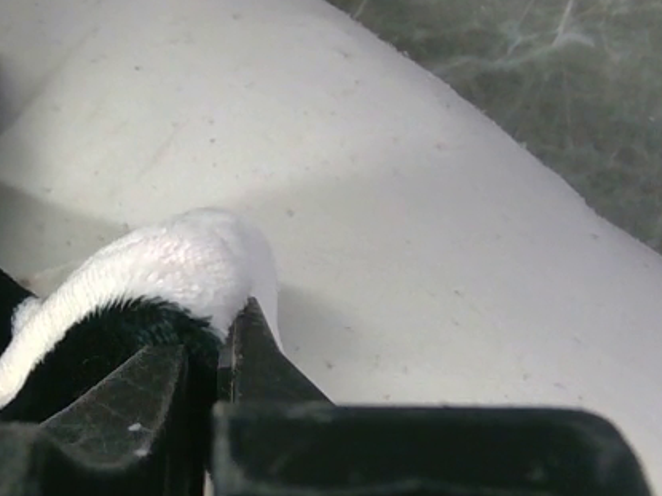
Work out how far the spot at pixel x=516, y=163 is from the camera's viewpoint. About 26.9 centimetres.
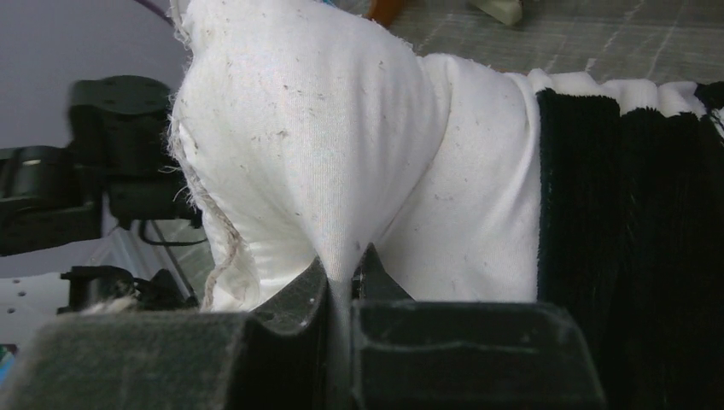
Work out how far the spot at pixel x=39, y=88 is from the camera's viewpoint. About 51.7 centimetres.
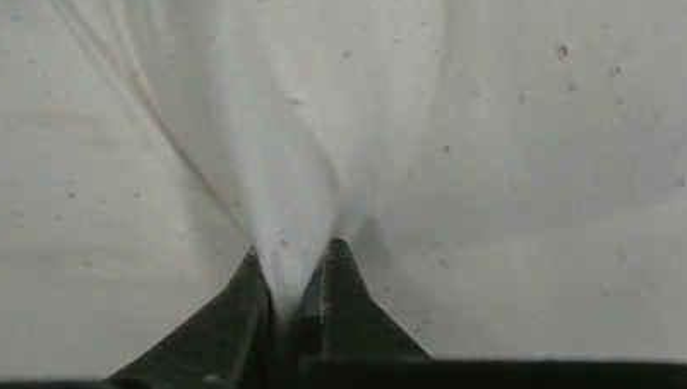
Work out how far the spot at pixel x=14, y=333 is from the camera's viewpoint. About 15.2 centimetres.
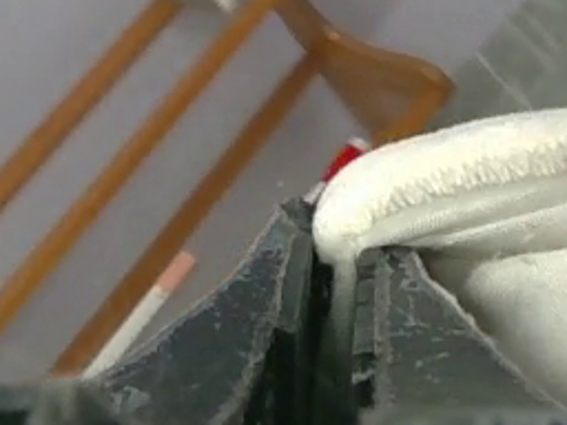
Work out how far the spot at pixel x=404, y=246 is from the camera's viewpoint. About 12.1 centimetres.
